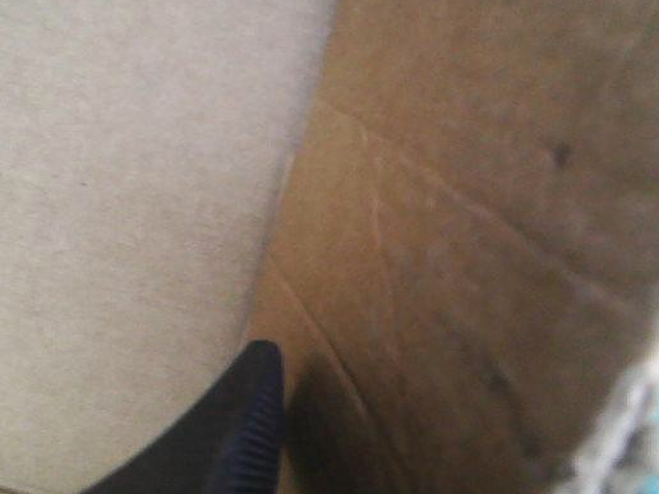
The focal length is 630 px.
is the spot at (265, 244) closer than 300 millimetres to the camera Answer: Yes
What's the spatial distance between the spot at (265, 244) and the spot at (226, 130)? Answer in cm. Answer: Around 3.0 centimetres
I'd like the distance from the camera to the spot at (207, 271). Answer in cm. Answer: Around 16.5 centimetres
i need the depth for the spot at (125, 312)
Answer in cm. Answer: Around 16.9 centimetres
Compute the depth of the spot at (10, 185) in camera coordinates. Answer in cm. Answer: Around 16.1 centimetres
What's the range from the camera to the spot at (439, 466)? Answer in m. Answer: Around 0.089 metres
